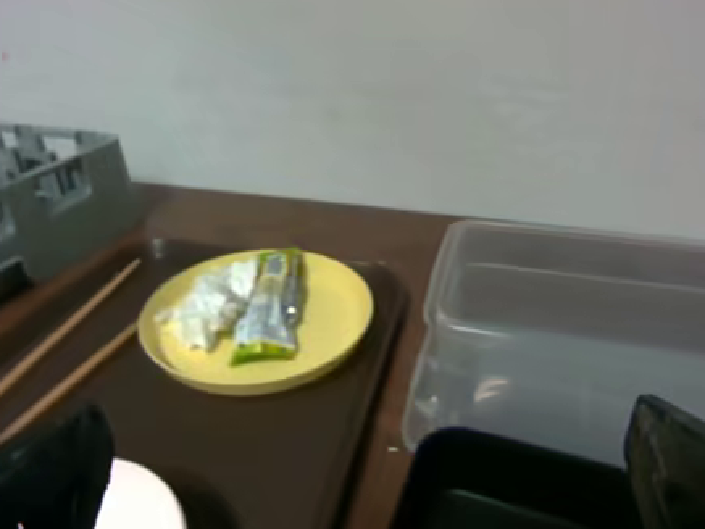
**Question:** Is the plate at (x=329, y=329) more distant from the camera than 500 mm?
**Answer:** no

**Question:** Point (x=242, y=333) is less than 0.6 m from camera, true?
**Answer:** yes

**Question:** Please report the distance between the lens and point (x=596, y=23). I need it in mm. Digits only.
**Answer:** 474

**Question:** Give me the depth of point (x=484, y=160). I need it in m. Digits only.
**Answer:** 0.568

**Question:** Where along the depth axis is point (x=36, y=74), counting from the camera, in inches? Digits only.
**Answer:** 27.4

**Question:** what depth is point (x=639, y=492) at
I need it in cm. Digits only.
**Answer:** 8.9

